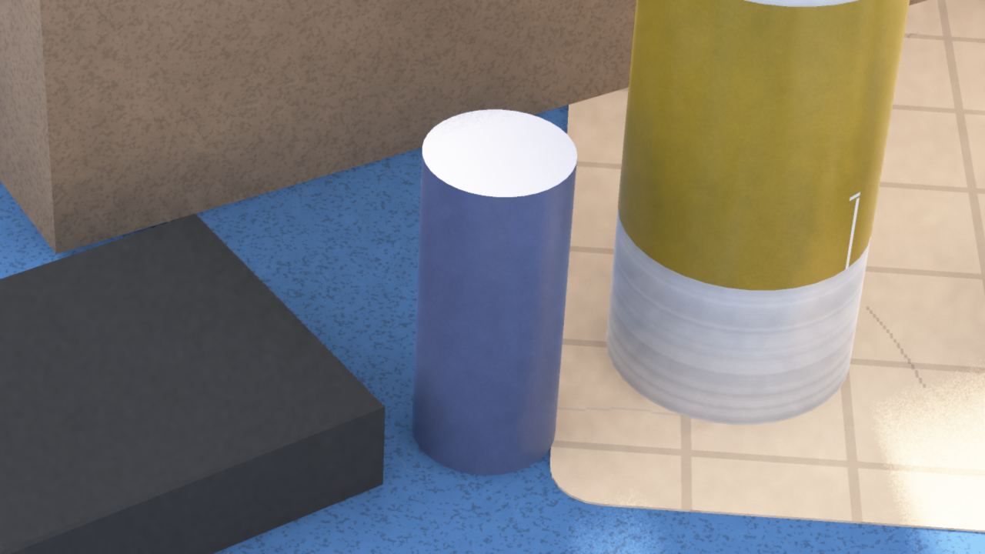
The direct distance between point (777, 189) and the cylinder @ (492, 289) works out to 6.8 cm.
The cylinder @ (492, 289) appears at a camera distance of 57.9 cm.
The straight-line distance between point (632, 378) and point (833, 518) is 6.3 cm.
